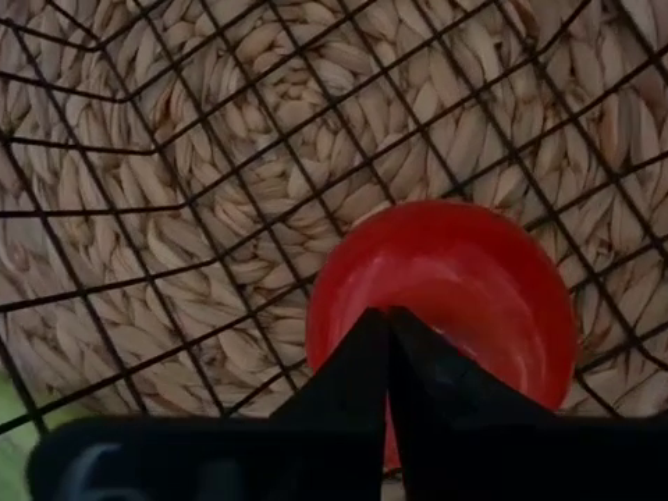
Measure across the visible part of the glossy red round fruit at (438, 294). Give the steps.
Physical span ≈ 6.9 cm
Endpoints: (318, 275), (573, 316)
Span in pixels = √((573 - 318)² + (316 - 275)²) = 258 px
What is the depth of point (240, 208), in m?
0.199
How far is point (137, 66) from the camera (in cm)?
20.7
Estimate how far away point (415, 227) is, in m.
0.116
